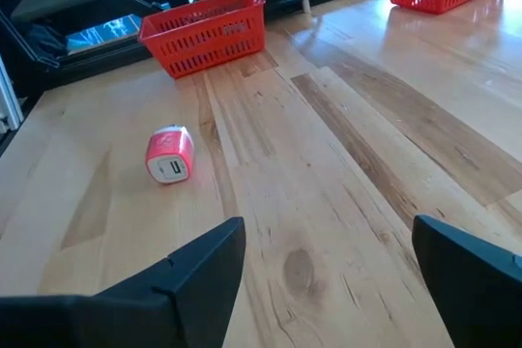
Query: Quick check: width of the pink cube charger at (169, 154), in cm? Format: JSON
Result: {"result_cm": 3}
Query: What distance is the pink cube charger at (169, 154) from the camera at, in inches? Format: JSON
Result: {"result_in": 9}
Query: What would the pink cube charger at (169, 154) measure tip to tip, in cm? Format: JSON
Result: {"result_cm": 5}
